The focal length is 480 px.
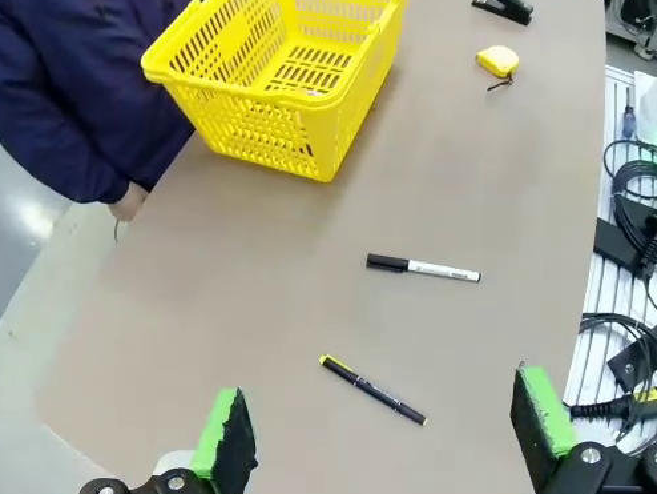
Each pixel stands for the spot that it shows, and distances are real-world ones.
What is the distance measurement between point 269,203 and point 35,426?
4.526 feet

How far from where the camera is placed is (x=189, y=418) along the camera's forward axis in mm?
498

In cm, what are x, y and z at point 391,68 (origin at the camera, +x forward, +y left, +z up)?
(74.3, -10.1, 29.2)

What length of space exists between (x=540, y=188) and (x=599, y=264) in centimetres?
21.0

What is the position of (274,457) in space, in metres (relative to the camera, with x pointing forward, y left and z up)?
(0.472, 0.059, -0.221)

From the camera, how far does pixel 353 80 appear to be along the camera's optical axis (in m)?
0.473

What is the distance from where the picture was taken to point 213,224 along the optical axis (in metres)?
0.621

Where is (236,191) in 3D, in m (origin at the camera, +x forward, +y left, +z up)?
(0.645, 0.127, 0.076)

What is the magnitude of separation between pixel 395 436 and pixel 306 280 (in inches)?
8.23

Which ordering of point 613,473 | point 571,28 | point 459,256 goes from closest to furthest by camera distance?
point 613,473 → point 459,256 → point 571,28

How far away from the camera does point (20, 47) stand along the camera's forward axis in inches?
19.74

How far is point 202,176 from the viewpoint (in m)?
0.663

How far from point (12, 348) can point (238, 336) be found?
1506mm

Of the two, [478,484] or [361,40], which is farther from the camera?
[361,40]

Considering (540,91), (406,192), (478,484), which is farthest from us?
(540,91)

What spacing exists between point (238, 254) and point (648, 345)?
61.0 cm

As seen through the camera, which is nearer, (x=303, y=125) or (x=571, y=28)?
(x=303, y=125)

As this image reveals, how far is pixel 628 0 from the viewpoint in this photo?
79.37 inches

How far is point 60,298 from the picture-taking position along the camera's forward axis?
1617 mm

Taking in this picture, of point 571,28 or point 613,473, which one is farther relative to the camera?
point 571,28

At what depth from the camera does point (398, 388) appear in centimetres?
49.8

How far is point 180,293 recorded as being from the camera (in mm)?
575

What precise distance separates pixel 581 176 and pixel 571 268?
15.6 cm
